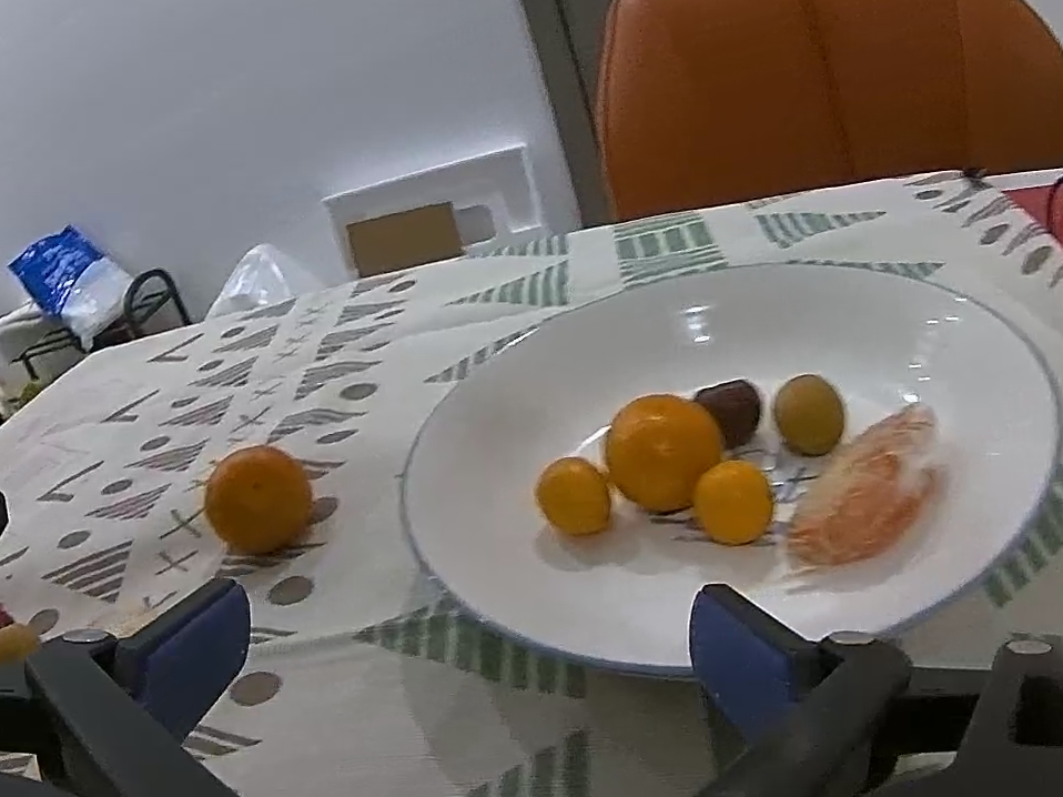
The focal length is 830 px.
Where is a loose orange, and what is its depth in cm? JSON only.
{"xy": [260, 498], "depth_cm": 30.3}
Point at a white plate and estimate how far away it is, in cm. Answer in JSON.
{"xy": [1009, 351], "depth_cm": 22.0}
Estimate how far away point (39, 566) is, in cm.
34.0
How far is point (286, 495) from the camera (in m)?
0.307
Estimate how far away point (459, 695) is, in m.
0.222
